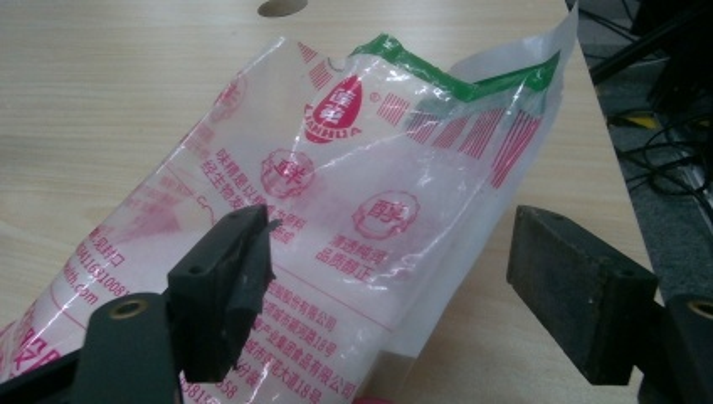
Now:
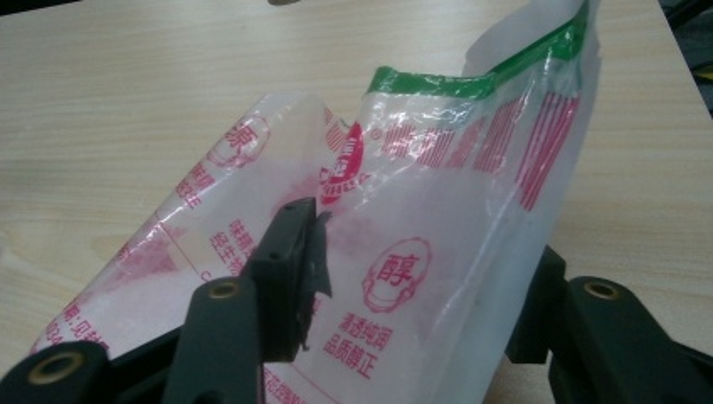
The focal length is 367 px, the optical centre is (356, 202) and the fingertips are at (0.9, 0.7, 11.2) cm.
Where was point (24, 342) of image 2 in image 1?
[22, 297]
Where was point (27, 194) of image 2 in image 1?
[13, 167]
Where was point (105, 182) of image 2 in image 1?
[99, 160]
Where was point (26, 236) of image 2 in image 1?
[14, 205]
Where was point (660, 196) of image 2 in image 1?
[572, 193]
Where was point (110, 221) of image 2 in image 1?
[104, 194]
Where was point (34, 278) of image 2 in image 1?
[26, 242]
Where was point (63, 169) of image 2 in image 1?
[52, 146]
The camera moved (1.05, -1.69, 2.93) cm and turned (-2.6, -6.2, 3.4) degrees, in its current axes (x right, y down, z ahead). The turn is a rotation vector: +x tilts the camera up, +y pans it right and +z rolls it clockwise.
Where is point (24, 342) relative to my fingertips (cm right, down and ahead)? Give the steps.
In image 1: (22, 297)
Lens distortion: small
With the camera's turn undone = (22, 297) rotated by (2.6, 6.2, -3.4) degrees = (96, 289)
Disparity in x = 96 - 24 = 72 px
Pixels from centre = 96 - 356 = -260 px
Depth = (focal length × move right - pixels from centre × move ahead) / disparity = (367 × 1.05 - (-260) × 2.93) / 72 = (385.35 - (-761.8)) / 72 = 1147.15 / 72 = 15.9 cm
Right of the camera ≈ -14.5 cm
Down from the camera ≈ 6.2 cm
From the fingertips = (right, down, depth) - fingertips = (-14.5, 6.2, 15.9) - (0.9, 0.7, 11.2) = (-15.4, 5.5, 4.7) cm
If I closed now, would that point be between the fingertips? no
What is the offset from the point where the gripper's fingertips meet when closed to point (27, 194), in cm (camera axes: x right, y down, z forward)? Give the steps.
In image 1: (13, 167)
Lens distortion: small
With the camera's turn undone = (13, 167) rotated by (2.6, 6.2, -3.4) degrees = (78, 172)
Disparity in x = 78 - 27 = 51 px
Pixels from centre = 78 - 356 = -278 px
Depth = (focal length × move right - pixels from centre × move ahead) / disparity = (367 × 1.05 - (-278) × 2.93) / 51 = (385.35 - (-814.54)) / 51 = 1199.89 / 51 = 23.5 cm
Right of the camera ≈ -21.3 cm
Down from the camera ≈ -0.5 cm
From the fingertips = (right, down, depth) - fingertips = (-21.3, -0.5, 23.5) - (0.9, 0.7, 11.2) = (-22.2, -1.2, 12.3) cm
If I closed now, would that point be between the fingertips? no
